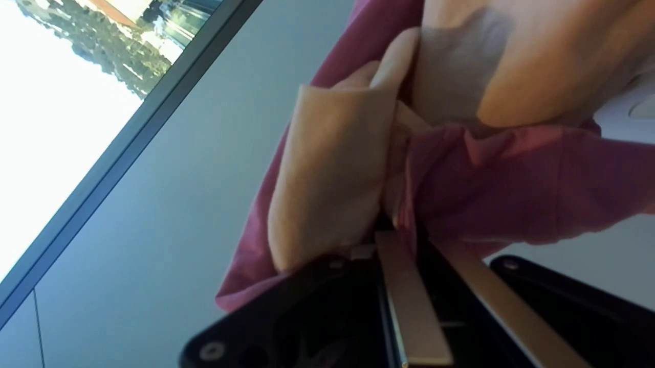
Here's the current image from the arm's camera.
> Of the two, pixel (520, 343) and pixel (81, 87), which is closest to the camera?
pixel (520, 343)
> Of the two, pixel (172, 329) and pixel (7, 123), which is closest to the camera?
pixel (172, 329)
> Could you estimate how far pixel (220, 38) is from the camera in metres?
Approximately 1.193 m.
> Quick one: depth of pixel (102, 286) in metres?
Somewhere near 1.153 m.
> depth from camera for pixel (102, 244)
[metres]
About 1.216 m from the camera.
> Work out how far pixel (172, 329) is from pixel (220, 38). [metres]
0.874 m or so.
